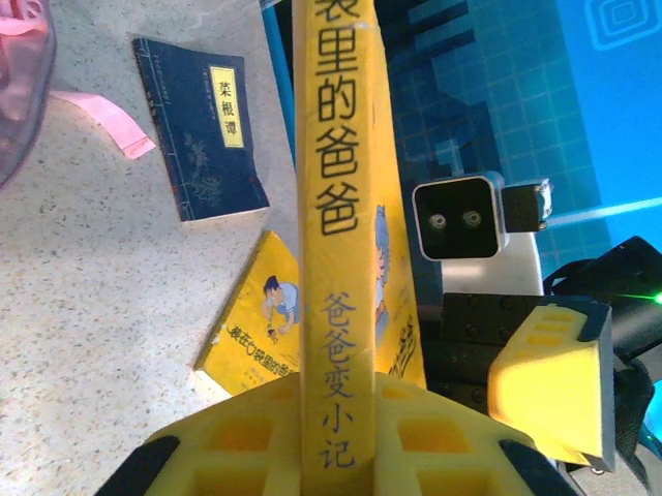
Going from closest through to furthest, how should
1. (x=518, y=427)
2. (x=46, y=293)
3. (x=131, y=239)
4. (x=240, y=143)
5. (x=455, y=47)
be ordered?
1. (x=518, y=427)
2. (x=46, y=293)
3. (x=131, y=239)
4. (x=240, y=143)
5. (x=455, y=47)

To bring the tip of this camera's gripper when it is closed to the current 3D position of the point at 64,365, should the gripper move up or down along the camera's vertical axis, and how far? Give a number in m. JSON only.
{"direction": "down", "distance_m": 0.047}

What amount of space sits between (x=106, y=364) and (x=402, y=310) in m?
0.258

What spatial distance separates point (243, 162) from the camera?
0.487m

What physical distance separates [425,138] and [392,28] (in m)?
0.184

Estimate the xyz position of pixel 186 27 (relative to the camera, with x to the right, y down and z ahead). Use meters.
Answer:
(-0.170, -0.259, 0.470)

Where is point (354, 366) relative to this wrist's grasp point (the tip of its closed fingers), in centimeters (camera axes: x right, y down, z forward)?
(0.2, -1.7, -3.6)

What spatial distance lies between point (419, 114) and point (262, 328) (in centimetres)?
40.3

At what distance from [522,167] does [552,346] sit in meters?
0.507

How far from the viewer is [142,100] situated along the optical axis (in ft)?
1.265

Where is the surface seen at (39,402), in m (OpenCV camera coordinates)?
(-0.188, 0.100, 0.258)

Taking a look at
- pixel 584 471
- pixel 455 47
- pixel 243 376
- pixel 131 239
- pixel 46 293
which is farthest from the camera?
pixel 455 47

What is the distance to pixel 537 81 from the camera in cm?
55.3

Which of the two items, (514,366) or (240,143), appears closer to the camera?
(514,366)

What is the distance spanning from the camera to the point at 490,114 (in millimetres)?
581

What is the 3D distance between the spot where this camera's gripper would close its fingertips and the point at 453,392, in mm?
126

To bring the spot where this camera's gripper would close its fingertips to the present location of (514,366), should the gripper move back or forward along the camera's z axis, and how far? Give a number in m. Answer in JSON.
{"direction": "forward", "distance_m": 0.026}

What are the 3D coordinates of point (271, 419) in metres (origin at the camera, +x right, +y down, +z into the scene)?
(-0.010, 0.030, 0.069)

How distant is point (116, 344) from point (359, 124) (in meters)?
0.321

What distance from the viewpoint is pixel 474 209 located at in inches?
7.73

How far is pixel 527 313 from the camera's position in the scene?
7.25 inches

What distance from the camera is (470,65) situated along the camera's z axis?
58.8 cm

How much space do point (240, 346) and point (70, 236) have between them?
7.69 inches

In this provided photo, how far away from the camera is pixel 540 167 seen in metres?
0.559

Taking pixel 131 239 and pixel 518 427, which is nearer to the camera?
pixel 518 427

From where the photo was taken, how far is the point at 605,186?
0.527m

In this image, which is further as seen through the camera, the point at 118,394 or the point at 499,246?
the point at 118,394
